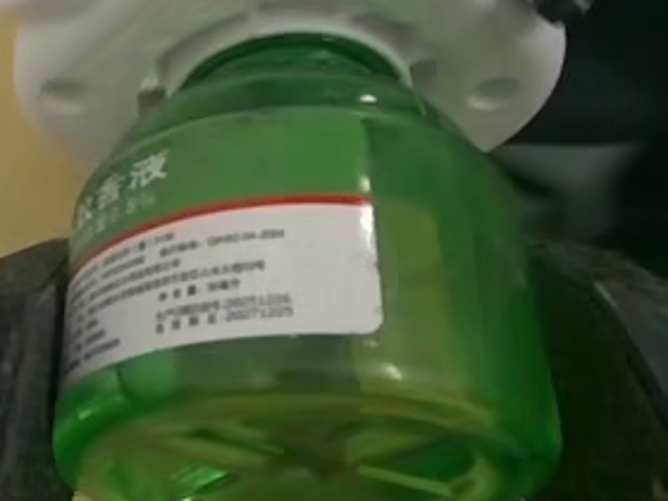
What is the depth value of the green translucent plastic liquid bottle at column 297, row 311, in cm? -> 6.5
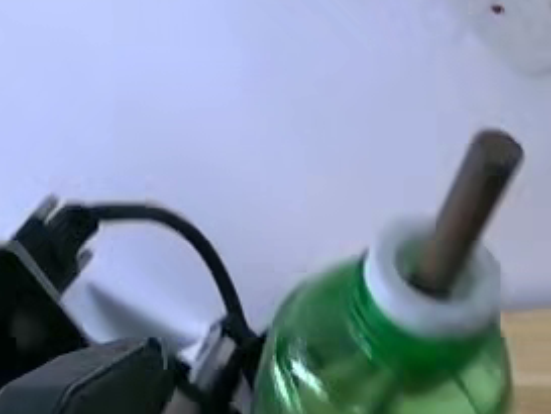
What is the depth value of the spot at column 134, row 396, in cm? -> 9.5
